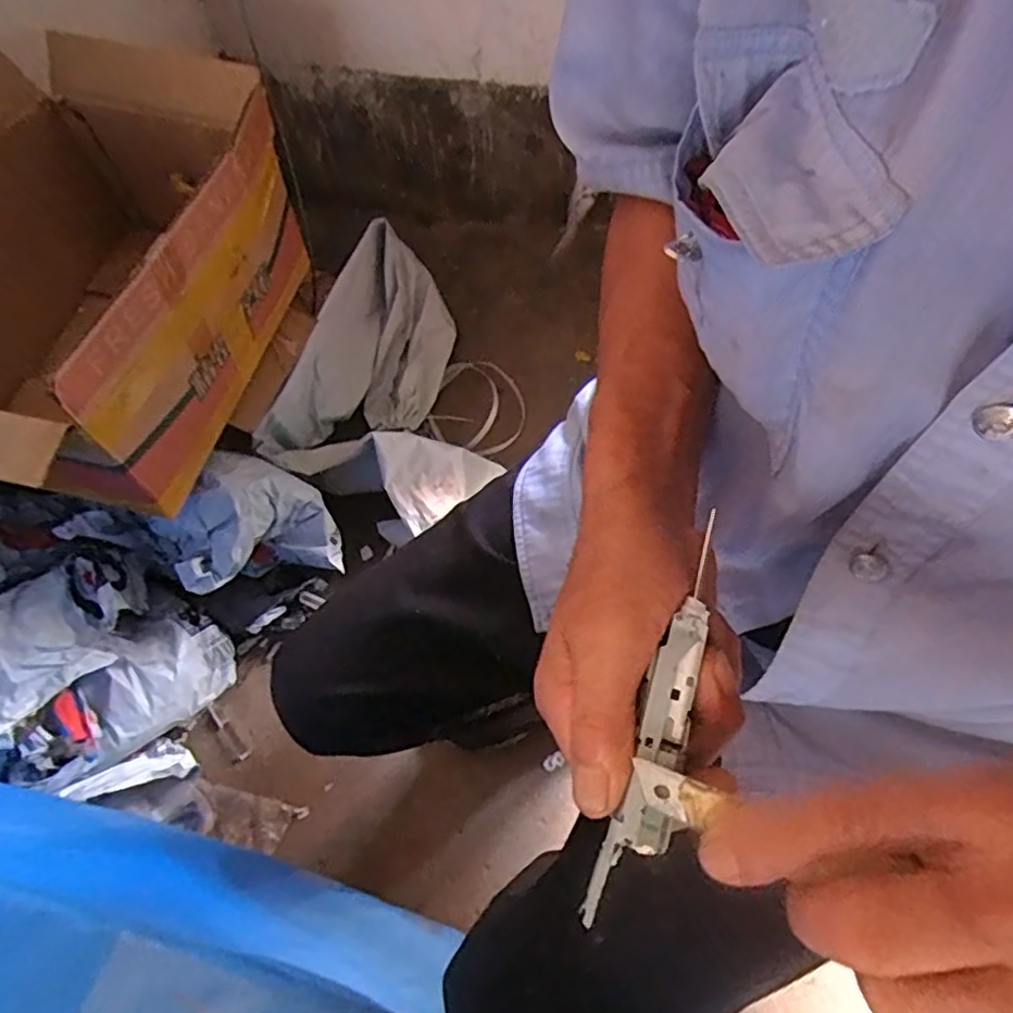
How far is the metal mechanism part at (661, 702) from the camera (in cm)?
23.5
